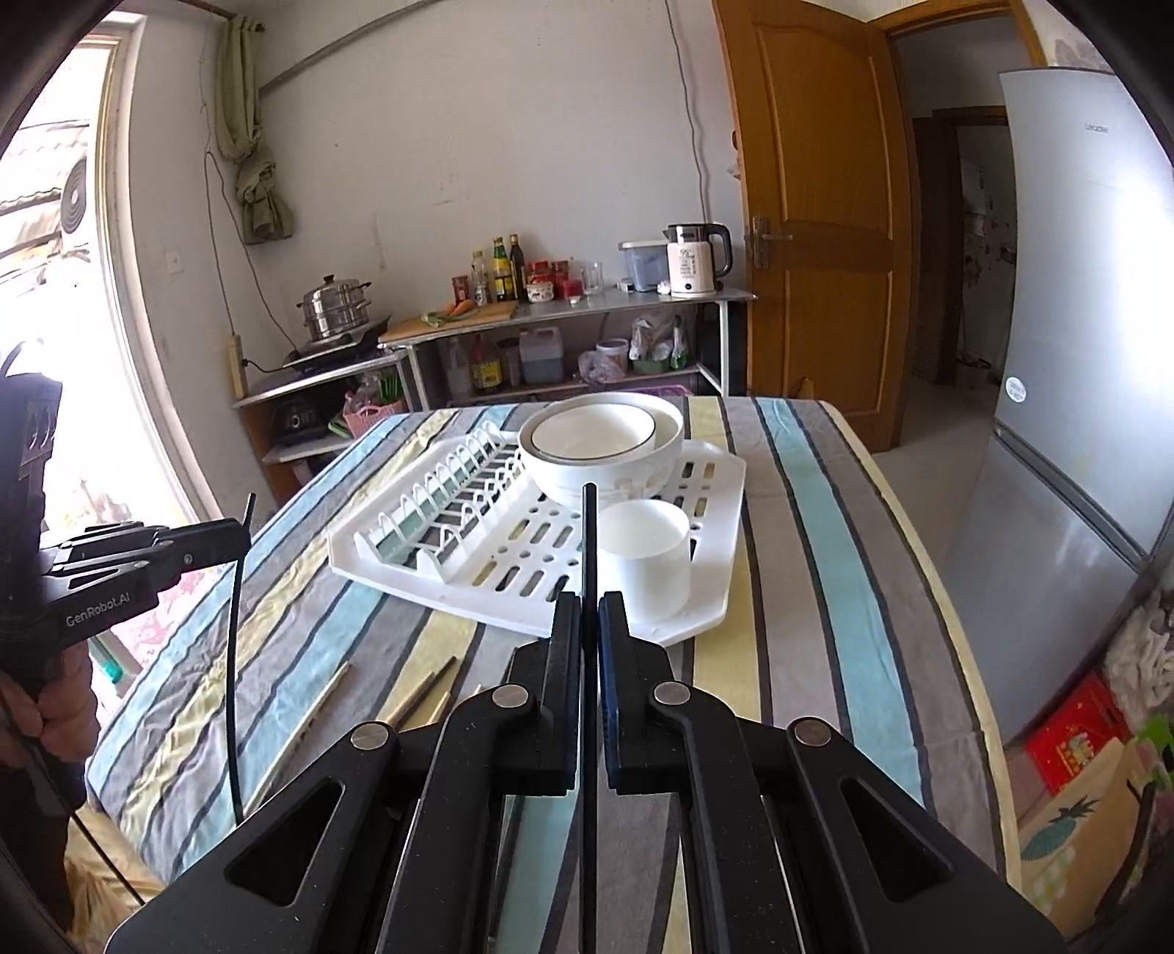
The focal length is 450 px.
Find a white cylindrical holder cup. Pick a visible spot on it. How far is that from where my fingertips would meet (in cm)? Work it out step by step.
Where the fingertips would meet: at (586, 617), depth ≈ 12.9 cm
White cylindrical holder cup: at (642, 538), depth ≈ 30.8 cm
Forward = object depth − fingertip depth = 30.8 − 12.9 = 17.9 cm
Right of the fingertips ≈ 3.9 cm
Down from the fingertips ≈ -0.5 cm
Straight-line distance = √(forward² + right² + down²) = √(17.9² + 3.9² + (-0.5)²) = 18.3 cm
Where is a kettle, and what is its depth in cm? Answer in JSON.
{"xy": [690, 253], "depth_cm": 119.8}
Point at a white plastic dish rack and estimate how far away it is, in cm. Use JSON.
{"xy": [462, 534], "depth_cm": 41.9}
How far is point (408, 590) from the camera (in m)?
0.35
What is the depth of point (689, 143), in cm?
133.9
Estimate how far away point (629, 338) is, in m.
1.73
